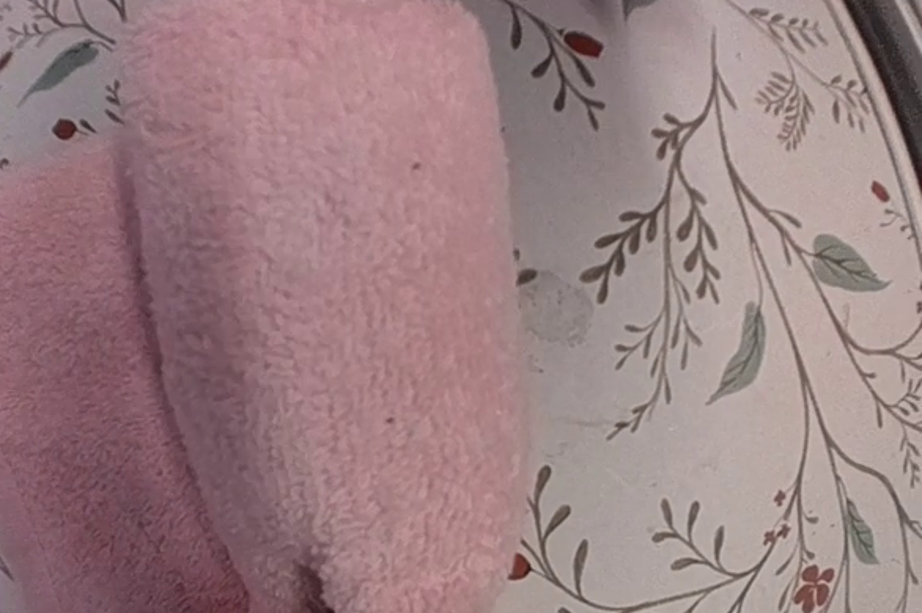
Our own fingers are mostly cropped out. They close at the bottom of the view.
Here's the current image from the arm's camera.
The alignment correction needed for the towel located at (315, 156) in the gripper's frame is 0.012 m to the left and 0.079 m up.
